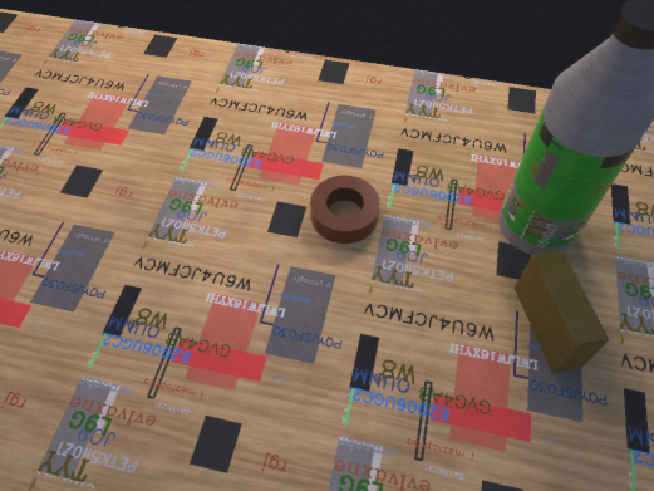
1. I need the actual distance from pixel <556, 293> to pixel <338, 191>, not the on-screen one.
19.6 cm
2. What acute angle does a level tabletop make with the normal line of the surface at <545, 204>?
0°
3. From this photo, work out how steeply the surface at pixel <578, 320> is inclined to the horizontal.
0°
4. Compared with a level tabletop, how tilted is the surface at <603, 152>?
90°
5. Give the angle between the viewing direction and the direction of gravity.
33°
